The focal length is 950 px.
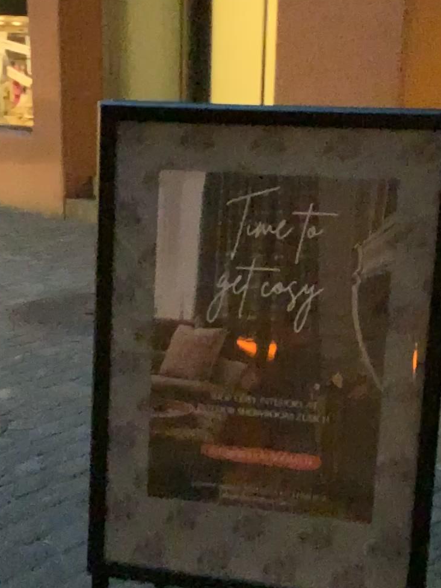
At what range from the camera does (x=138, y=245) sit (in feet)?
5.71

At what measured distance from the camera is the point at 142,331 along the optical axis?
175 centimetres

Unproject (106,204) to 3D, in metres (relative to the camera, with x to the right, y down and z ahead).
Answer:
(-0.21, -0.16, 1.76)

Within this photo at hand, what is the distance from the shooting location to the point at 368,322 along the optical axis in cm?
164

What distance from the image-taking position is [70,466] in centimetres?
281

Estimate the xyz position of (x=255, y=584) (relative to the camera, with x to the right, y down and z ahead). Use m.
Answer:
(0.06, 0.53, 1.73)

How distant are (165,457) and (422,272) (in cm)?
58

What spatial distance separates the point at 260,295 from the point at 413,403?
1.07 feet

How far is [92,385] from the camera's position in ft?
5.88

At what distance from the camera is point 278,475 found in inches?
67.4

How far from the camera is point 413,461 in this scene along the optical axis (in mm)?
1649

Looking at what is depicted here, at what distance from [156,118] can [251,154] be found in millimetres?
190

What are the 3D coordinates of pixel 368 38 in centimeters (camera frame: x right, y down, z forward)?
(75, -129, 486)

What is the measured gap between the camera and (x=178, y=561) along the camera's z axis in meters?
1.77

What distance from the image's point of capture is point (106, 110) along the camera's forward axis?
1.80 metres
